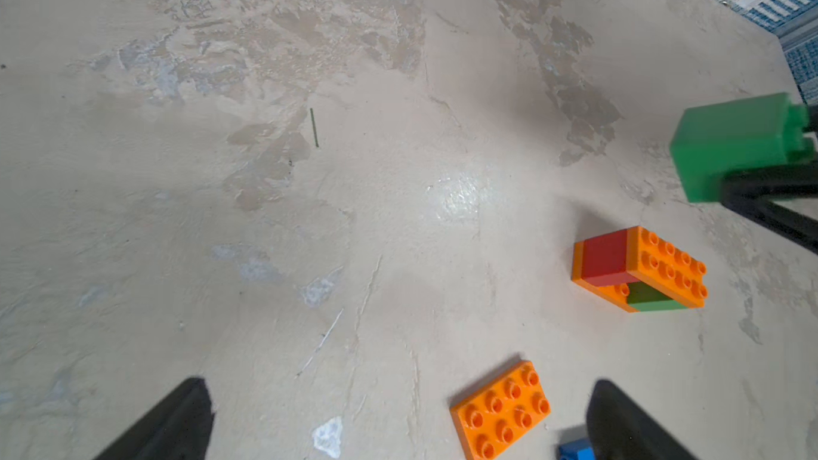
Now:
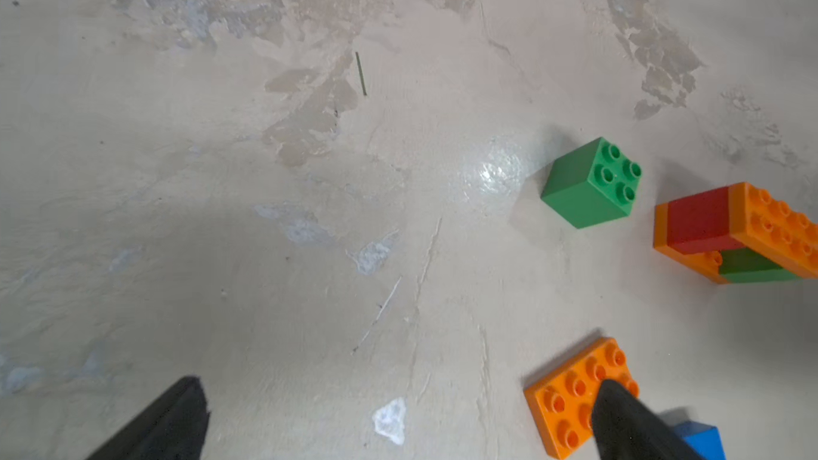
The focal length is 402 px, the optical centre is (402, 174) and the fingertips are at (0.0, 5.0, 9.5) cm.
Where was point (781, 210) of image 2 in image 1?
[667, 250]
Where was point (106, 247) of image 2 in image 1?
[76, 285]
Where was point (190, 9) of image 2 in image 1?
[161, 71]
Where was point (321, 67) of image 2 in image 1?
[278, 121]
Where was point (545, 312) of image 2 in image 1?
[471, 338]
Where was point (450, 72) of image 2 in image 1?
[394, 125]
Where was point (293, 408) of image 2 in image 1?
[240, 427]
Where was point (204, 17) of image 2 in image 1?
[175, 77]
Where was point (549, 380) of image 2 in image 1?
[471, 399]
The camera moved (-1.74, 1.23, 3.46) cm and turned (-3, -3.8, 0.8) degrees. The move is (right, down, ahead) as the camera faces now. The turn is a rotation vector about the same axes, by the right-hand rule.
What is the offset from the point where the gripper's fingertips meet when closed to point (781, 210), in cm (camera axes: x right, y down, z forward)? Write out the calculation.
In image 1: (667, 250)
Lens distortion: small
Corrected for the turn = (667, 250) rotated by (3, 3.8, -0.8) degrees = (706, 227)
Shift in x = 706 − 781 = -75 px
Pixels from centre = 706 − 402 = 304 px
Depth = (focal length × move right − pixels from centre × move ahead) / shift = (402 × (-1.74) − 304 × 3.46) / (-75) = (-699.48 − 1051.84) / (-75) = -1751.32 / (-75) = 23.4 cm
Right of the camera ≈ 22.2 cm
Down from the camera ≈ 2.0 cm
From the fingertips = (right, down, depth) − fingertips = (22.2, 2.0, 23.4) − (0.0, 5.0, 9.5) = (22.2, -3.0, 13.9) cm
Between the fingers? no
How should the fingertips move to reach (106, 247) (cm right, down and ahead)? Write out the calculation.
In image 1: (76, 285)
Lens distortion: small
Corrected for the turn = (76, 285) rotated by (3, 3.8, -0.8) degrees = (123, 262)
Shift in x = 123 − 106 = 17 px
Pixels from centre = 123 − 402 = -279 px
Depth = (focal length × move right − pixels from centre × move ahead) / shift = (402 × (-1.74) − (-279) × 3.46) / 17 = (-699.48 − (-965.34)) / 17 = 265.86 / 17 = 15.6 cm
Right of the camera = (x − centre x) × depth / focal length = (106 − 402) × 15.6 / 402 = -11.5 cm
Down from the camera = (y − centre y) × depth / focal length = (247 − 174) × 15.6 / 402 = 2.8 cm
From the fingertips = (right, down, depth) − fingertips = (-11.5, 2.8, 15.6) − (0.0, 5.0, 9.5) = (-11.5, -2.2, 6.1) cm
Between the fingers? no
